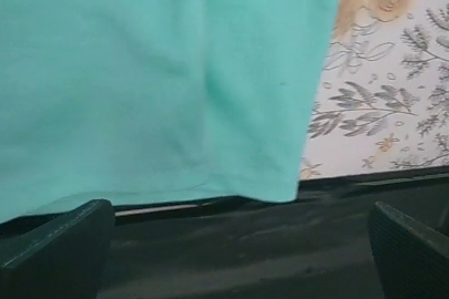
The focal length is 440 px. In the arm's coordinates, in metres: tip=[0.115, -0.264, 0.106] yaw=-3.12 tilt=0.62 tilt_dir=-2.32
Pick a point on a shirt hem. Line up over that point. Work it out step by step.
Shirt hem: at (138, 196)
Spot straight below the gripper: (160, 125)
Offset right in the picture: about -0.016 m
Offset up in the picture: about -0.039 m
Picture right, in the arm's axes = (cos(yaw), sin(yaw)) = (cos(-3.12), sin(-3.12)) = (-1.000, -0.022)
Picture up, in the arm's axes = (-sin(yaw), cos(yaw)) = (0.022, -1.000)
Move = offset right * picture right + offset up * picture up = -0.016 * (-1.000, -0.022) + (-0.039) * (0.022, -1.000) = (0.015, 0.039) m
New position = tip + move = (0.115, -0.264) + (0.015, 0.039) = (0.130, -0.225) m
Length of the move = sqrt(0.015^2 + 0.039^2) = 0.042 m
Lined up before moving (within 0.02 m)? 0.042 >= 0.02, so no
